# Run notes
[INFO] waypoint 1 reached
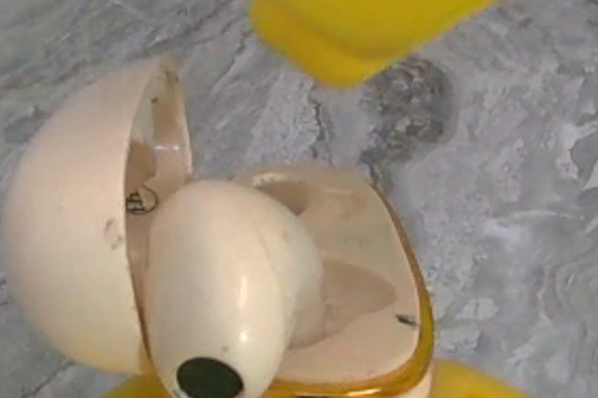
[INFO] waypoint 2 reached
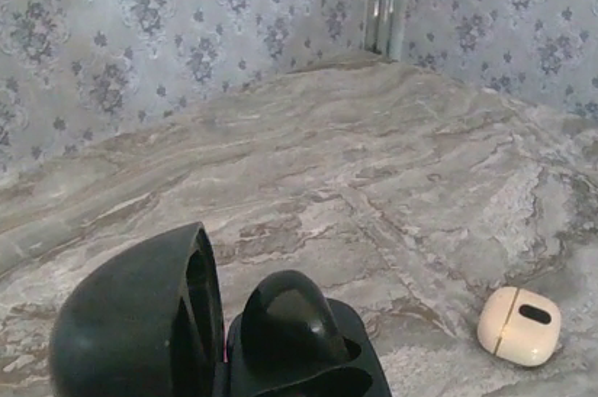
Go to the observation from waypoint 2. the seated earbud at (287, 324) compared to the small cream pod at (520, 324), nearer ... The seated earbud
